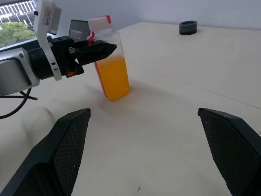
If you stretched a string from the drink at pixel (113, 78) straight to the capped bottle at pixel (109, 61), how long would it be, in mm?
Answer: 37 mm.
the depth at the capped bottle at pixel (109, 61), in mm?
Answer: 290 mm.
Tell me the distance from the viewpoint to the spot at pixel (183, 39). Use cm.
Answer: 56.5 cm.
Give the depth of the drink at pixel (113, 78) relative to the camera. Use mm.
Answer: 315 mm.
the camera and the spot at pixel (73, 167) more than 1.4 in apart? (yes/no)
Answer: Yes.
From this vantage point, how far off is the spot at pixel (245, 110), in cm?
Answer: 25.3 cm.
